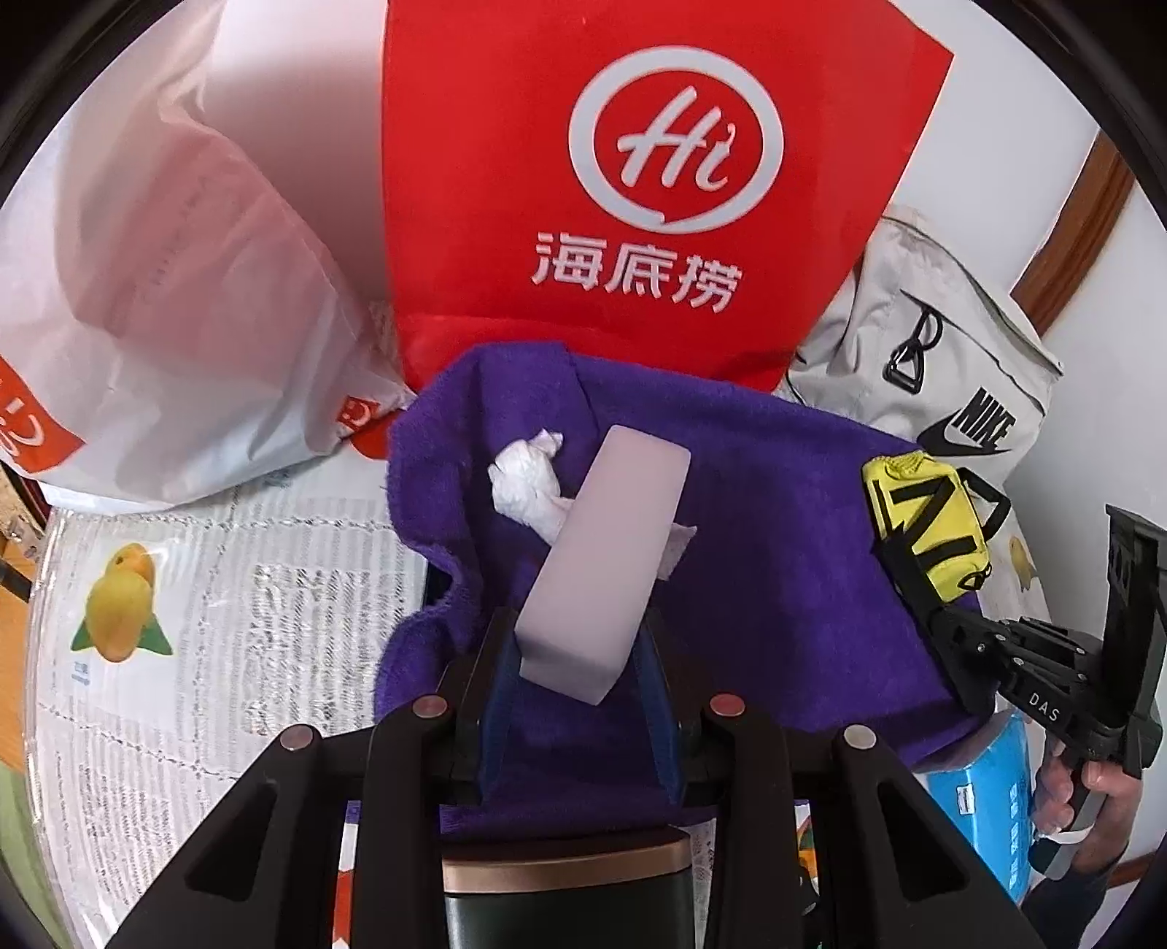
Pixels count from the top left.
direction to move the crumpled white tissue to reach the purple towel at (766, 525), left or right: right
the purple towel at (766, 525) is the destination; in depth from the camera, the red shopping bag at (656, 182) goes farther
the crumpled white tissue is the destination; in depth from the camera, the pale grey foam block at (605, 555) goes farther
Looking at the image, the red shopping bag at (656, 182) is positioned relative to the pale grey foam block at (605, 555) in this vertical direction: up.
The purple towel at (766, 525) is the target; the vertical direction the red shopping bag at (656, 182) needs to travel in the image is down.
